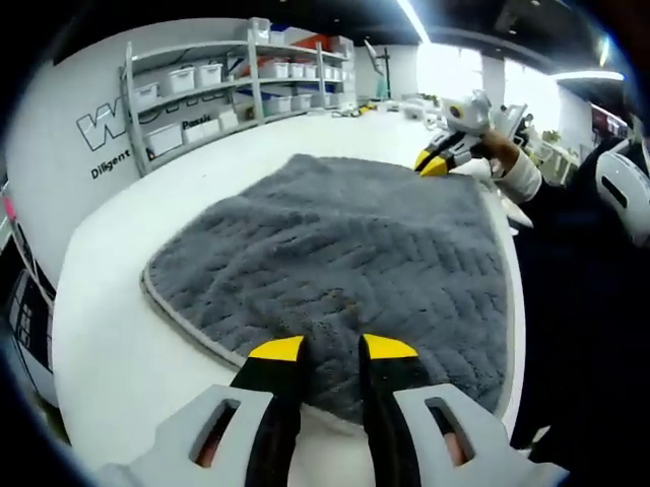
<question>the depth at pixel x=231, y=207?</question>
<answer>239 mm</answer>
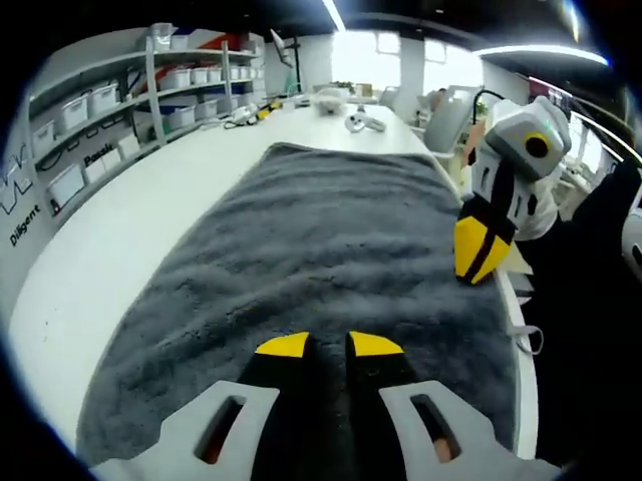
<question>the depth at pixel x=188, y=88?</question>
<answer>1735 mm</answer>
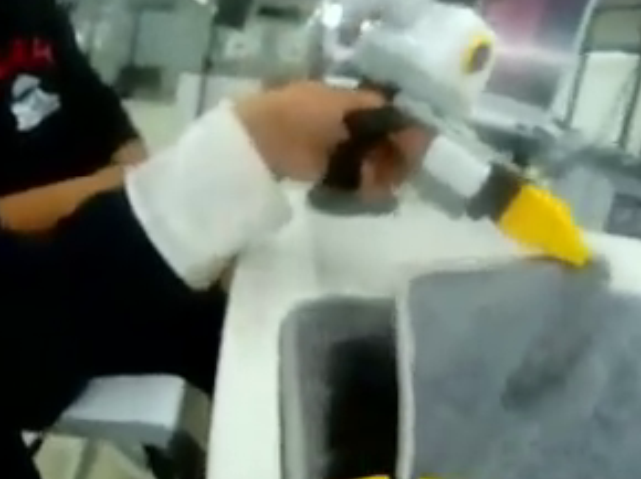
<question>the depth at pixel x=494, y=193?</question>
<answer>228 mm</answer>
